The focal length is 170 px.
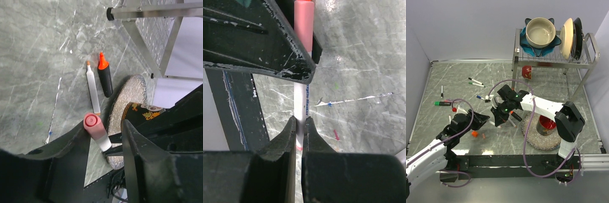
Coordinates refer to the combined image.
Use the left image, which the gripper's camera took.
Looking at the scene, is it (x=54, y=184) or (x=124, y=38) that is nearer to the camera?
(x=54, y=184)

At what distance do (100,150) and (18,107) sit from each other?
0.786ft

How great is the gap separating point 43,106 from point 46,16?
0.114 meters

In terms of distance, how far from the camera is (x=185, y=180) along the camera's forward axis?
0.030m

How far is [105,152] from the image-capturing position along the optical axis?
192 mm

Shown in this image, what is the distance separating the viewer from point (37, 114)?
0.731 feet

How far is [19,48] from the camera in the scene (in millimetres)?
186

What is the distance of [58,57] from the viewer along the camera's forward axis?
0.771 feet

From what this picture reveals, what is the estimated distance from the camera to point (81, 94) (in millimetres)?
294

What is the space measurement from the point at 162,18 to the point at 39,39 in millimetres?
579

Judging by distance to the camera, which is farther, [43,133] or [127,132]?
[43,133]

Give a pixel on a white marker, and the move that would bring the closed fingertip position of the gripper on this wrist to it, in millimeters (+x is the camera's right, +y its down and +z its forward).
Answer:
[92, 86], offset (-20, -45, 154)

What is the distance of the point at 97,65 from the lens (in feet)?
1.041

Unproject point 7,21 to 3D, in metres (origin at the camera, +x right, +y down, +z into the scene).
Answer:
(-0.094, -0.080, 0.171)

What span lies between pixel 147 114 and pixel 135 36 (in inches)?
7.51

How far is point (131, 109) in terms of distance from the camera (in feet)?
1.455

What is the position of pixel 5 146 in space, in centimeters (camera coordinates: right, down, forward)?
(-10.9, 5.0, 19.3)

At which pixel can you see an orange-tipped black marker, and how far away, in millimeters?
[105,78], 328 millimeters

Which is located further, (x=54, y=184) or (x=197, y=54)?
(x=197, y=54)
